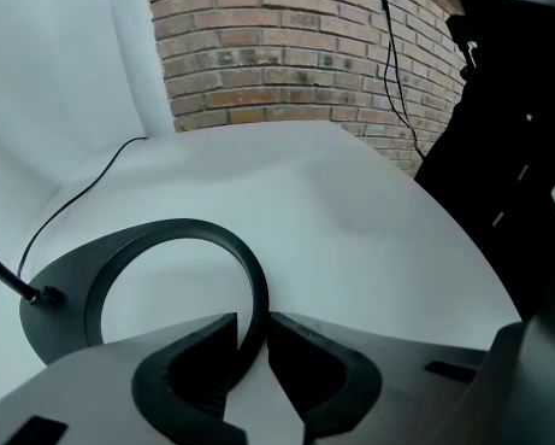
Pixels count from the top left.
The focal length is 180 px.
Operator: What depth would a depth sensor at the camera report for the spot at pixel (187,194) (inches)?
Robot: ~7.1 inches
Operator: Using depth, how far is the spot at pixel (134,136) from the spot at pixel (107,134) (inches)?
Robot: ~2.4 inches
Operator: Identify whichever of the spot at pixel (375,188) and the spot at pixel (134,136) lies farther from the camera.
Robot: the spot at pixel (134,136)
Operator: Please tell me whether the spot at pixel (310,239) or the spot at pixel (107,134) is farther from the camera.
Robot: the spot at pixel (107,134)
